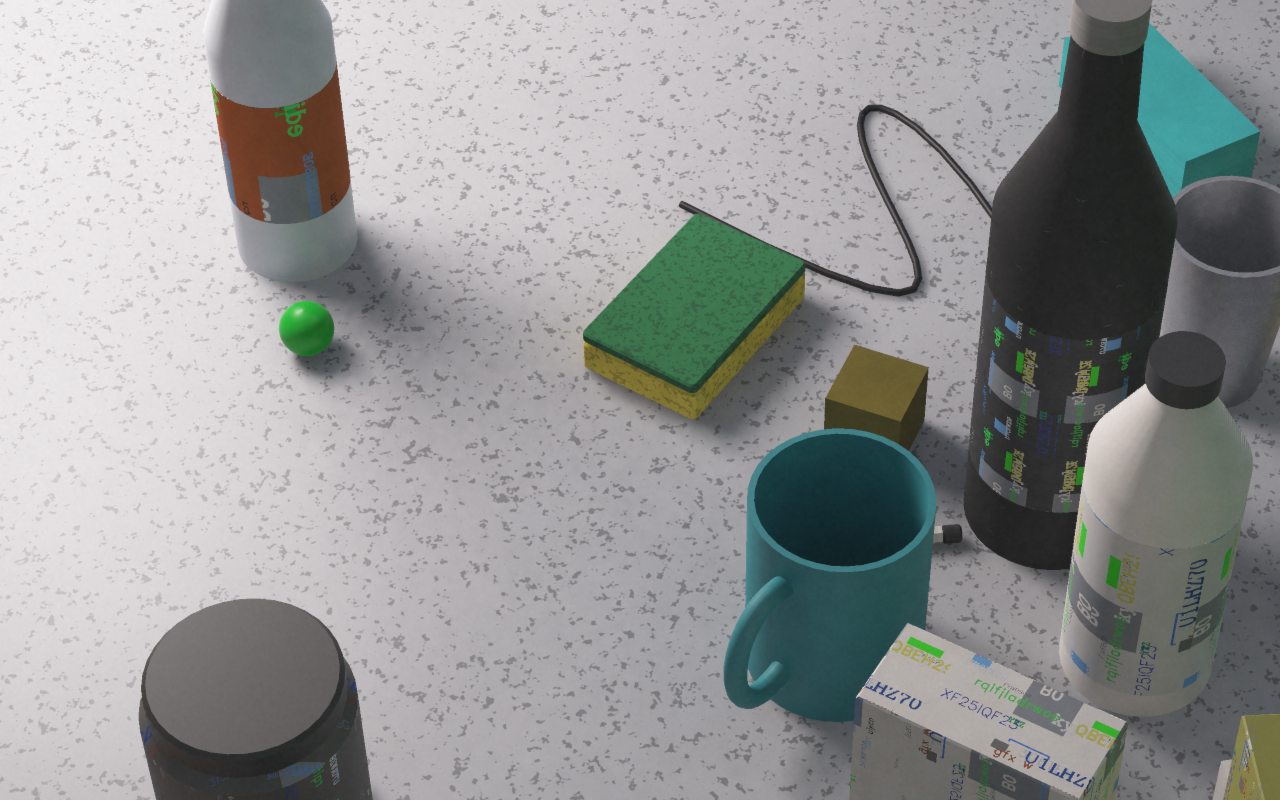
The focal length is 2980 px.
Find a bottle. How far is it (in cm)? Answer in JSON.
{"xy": [1156, 535], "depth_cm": 119.5}
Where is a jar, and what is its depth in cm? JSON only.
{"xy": [252, 708], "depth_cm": 117.1}
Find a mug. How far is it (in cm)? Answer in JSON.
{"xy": [821, 605], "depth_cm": 122.7}
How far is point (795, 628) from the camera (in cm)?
124.4
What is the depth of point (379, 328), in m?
1.447
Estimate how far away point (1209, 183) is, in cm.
136.6
